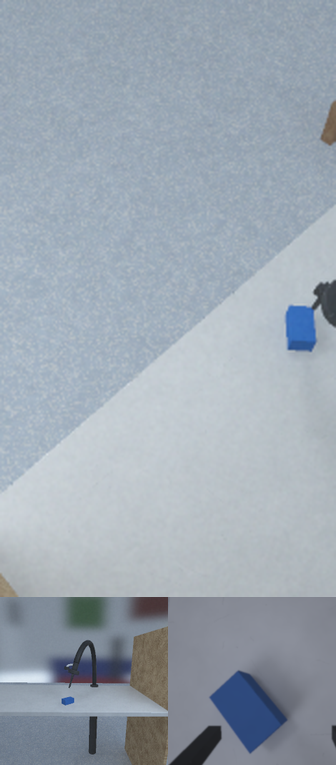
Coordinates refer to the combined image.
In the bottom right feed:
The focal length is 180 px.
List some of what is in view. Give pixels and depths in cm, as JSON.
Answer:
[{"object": "block", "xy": [247, 710], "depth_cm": 20.9}]

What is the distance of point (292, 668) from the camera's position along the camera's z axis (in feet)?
0.763

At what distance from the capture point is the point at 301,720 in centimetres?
22.4

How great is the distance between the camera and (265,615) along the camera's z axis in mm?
251

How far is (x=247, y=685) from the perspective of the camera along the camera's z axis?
0.211 metres

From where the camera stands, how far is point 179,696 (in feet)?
0.948
